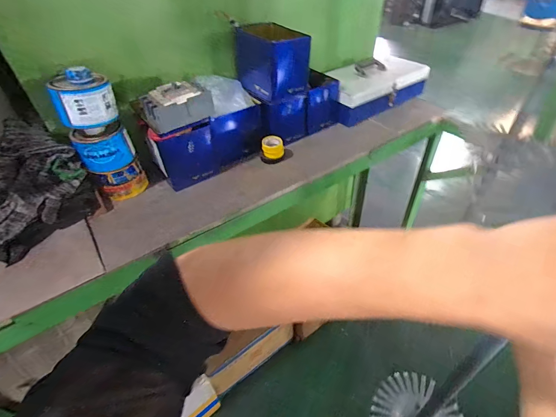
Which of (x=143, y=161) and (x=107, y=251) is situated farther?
(x=143, y=161)

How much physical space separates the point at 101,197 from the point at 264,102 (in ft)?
1.491

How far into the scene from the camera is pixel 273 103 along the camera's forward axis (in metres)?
0.814

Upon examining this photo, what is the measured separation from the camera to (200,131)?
0.754m

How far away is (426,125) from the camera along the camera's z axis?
1.042m

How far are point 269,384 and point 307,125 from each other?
117.9 centimetres

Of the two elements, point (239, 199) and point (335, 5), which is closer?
point (239, 199)

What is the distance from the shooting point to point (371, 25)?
1.145 m

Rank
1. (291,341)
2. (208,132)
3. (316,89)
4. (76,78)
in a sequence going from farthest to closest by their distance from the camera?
(291,341) > (316,89) > (208,132) > (76,78)

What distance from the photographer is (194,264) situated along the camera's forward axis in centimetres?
21.9

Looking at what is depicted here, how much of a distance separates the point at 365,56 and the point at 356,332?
49.62 inches

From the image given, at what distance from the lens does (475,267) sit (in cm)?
14.9

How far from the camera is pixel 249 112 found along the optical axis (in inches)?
32.87

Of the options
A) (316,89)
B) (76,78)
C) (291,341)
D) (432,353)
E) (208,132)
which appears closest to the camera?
(76,78)

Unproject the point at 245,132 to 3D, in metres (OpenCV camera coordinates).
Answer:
(-0.087, -0.208, 0.866)

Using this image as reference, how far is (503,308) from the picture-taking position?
142 mm

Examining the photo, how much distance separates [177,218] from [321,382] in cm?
114.8

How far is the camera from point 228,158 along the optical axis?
87.0 cm

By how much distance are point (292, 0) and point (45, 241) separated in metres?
0.891

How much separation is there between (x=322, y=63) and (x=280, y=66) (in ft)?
1.444

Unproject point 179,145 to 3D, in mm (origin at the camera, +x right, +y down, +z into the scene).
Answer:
(-225, -145, 736)

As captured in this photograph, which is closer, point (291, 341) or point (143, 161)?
point (143, 161)

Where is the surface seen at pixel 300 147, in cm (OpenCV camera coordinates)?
(6.8, -17.9, 91.2)
